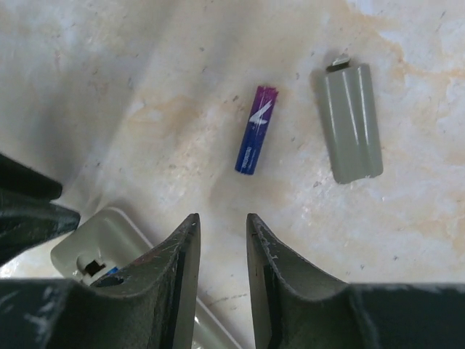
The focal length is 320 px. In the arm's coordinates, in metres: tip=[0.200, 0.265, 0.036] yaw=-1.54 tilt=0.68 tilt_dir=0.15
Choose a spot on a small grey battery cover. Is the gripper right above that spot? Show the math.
Small grey battery cover: pixel (344, 87)
Going straight down, the gripper lands at: (228, 206)
Offset right in the image ~ 0.054 m
Offset up in the image ~ 0.061 m
Image right, in the arm's axes = (cos(yaw), sin(yaw)) = (cos(-1.54), sin(-1.54)) = (0.031, -1.000)
Image up, in the arm's axes = (-sin(yaw), cos(yaw)) = (1.000, 0.031)
Move = offset right * image right + offset up * image up = 0.054 * (0.031, -1.000) + 0.061 * (1.000, 0.031) = (0.063, -0.052) m
Goal = tip + move = (0.200, 0.265) + (0.063, -0.052) = (0.263, 0.213) m
Distance to move = sqrt(0.063**2 + (-0.052)**2) = 0.082 m
Lined up (within 0.02 m)? 0.082 >= 0.02, so no
